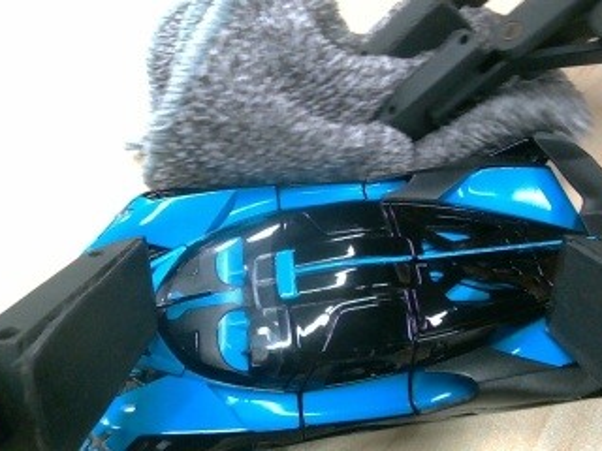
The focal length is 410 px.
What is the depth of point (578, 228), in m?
0.104
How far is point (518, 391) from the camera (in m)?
0.086
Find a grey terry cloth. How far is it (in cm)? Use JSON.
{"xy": [269, 93], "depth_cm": 10.6}
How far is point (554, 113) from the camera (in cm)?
11.6
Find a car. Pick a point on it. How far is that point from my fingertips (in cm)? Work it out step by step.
Where the fingertips would meet: pixel (347, 249), depth ≈ 11.2 cm
Car: pixel (352, 295), depth ≈ 8.7 cm
Ahead = object depth − fingertip depth = 8.7 − 11.2 = -2.5 cm
Right of the fingertips ≈ -0.1 cm
Down from the fingertips ≈ 0.9 cm
Straight-line distance = √(ahead² + right² + down²) = √((-2.5)² + (-0.1)² + 0.9²) = 2.7 cm
